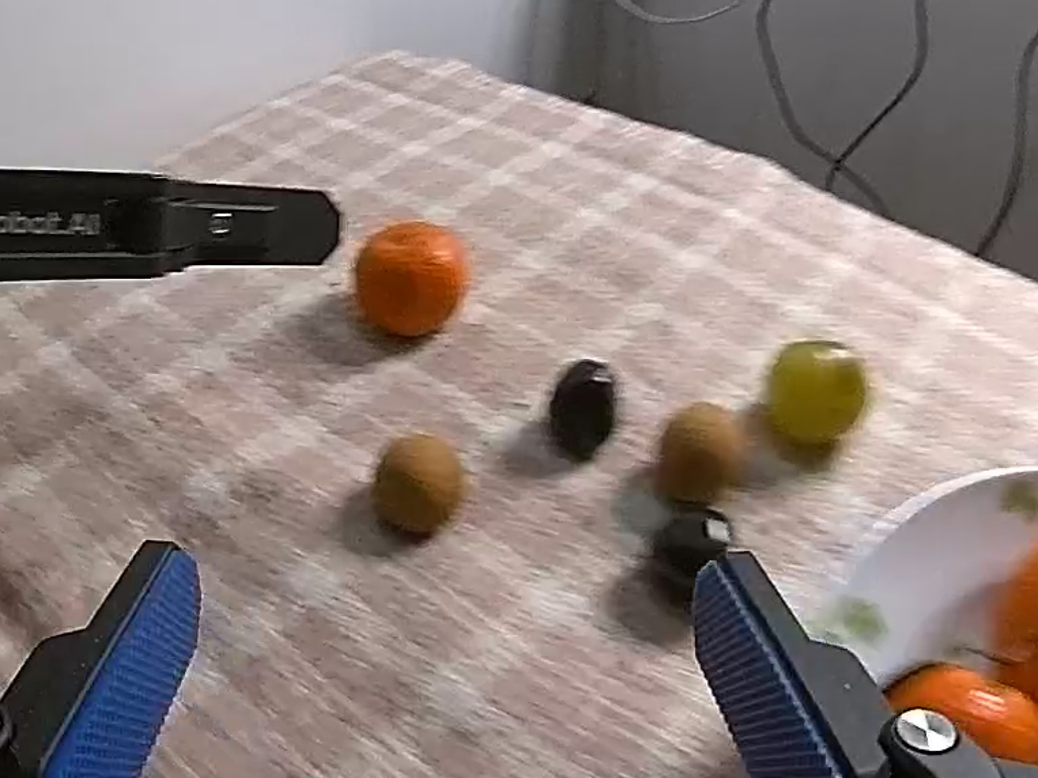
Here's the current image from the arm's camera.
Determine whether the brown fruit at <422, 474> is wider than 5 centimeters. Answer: no
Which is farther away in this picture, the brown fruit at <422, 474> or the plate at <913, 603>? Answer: brown fruit
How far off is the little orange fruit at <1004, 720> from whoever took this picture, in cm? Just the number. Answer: 11.6
